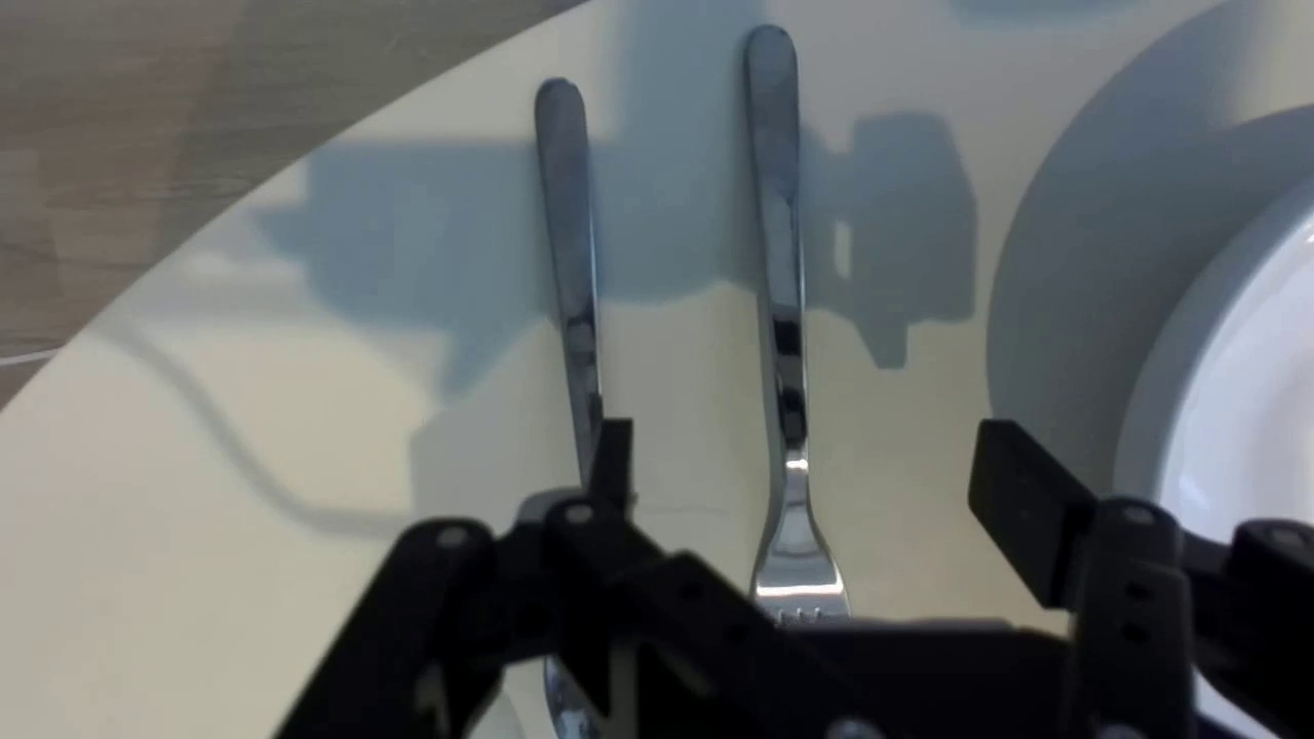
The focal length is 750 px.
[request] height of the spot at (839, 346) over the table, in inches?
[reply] 0.0 in
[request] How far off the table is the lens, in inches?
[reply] 8.2 in
